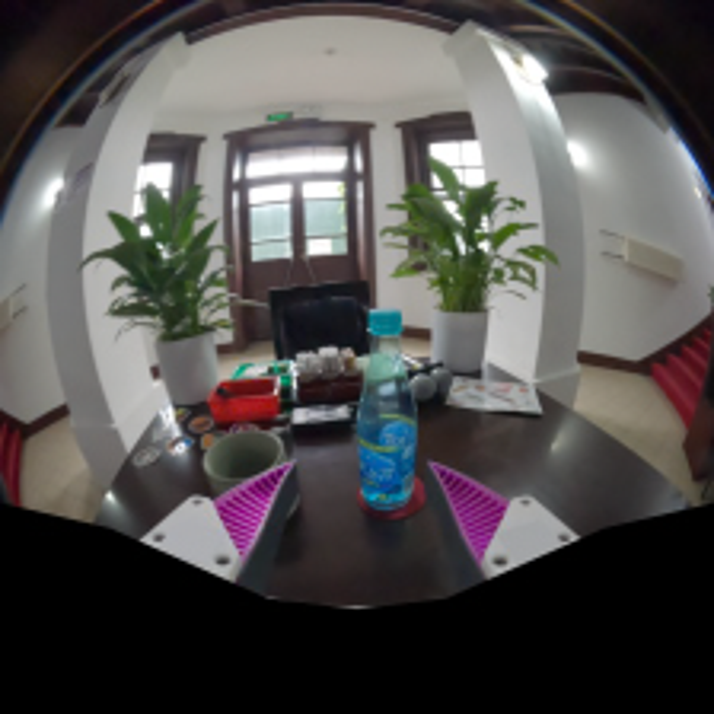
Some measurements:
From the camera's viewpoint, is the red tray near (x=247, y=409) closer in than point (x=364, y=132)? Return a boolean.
true
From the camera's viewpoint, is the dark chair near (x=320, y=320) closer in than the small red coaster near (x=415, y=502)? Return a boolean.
false
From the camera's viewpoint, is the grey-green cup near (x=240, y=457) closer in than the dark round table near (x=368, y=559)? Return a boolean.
false
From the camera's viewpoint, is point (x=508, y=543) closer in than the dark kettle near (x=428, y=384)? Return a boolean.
true
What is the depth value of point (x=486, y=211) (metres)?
Roughly 0.599 metres.
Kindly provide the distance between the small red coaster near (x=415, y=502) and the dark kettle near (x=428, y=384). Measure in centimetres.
It's about 26.1 centimetres.
